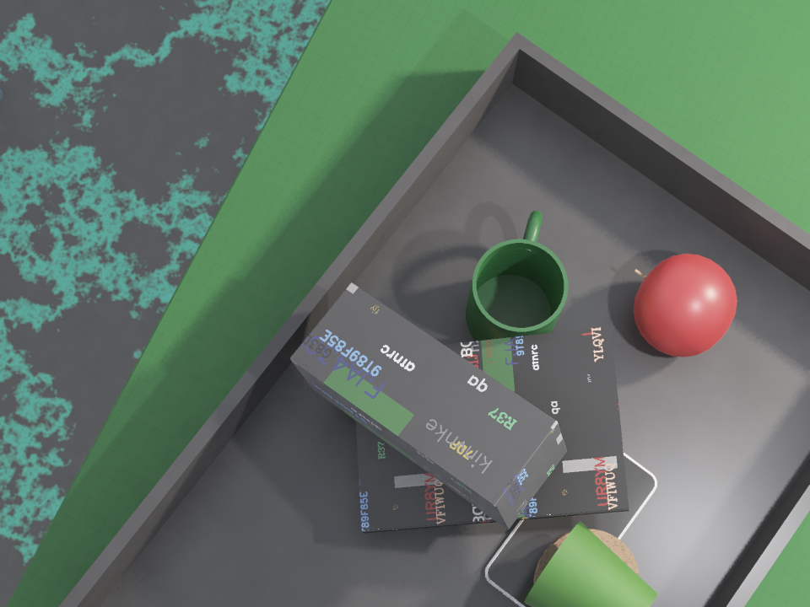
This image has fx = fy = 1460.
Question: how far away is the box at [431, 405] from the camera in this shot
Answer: 1.032 meters.

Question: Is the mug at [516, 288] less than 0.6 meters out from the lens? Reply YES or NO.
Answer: NO.

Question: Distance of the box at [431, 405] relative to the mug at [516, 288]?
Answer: 0.200 meters.

